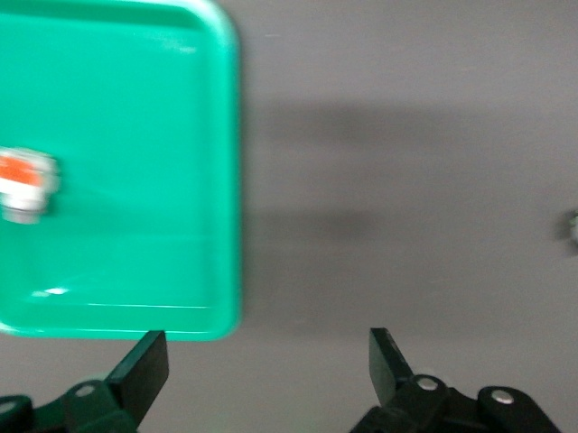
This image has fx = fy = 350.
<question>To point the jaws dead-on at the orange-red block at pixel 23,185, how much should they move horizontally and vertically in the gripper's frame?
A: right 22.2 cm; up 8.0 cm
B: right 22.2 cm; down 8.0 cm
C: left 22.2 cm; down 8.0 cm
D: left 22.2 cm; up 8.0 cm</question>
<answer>D: left 22.2 cm; up 8.0 cm</answer>
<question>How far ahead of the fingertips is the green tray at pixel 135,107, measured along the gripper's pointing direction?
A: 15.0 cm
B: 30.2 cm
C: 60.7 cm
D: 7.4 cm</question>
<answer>A: 15.0 cm</answer>
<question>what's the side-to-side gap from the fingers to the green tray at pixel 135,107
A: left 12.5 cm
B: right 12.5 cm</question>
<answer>A: left 12.5 cm</answer>
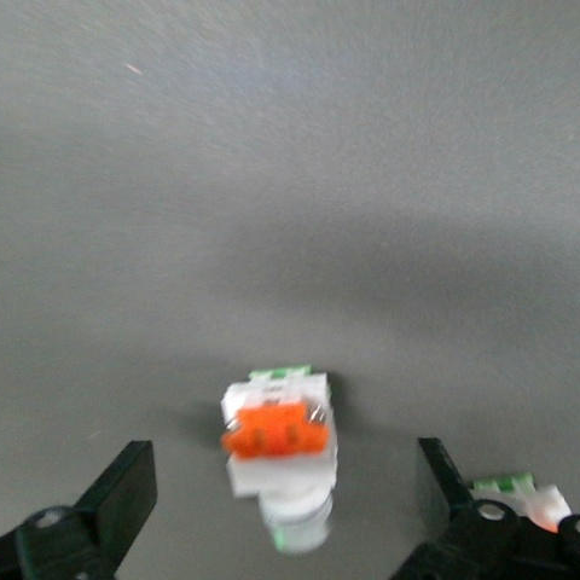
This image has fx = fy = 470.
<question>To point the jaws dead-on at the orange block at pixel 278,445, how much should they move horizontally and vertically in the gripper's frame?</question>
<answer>Left 0.3 cm; up 1.2 cm</answer>
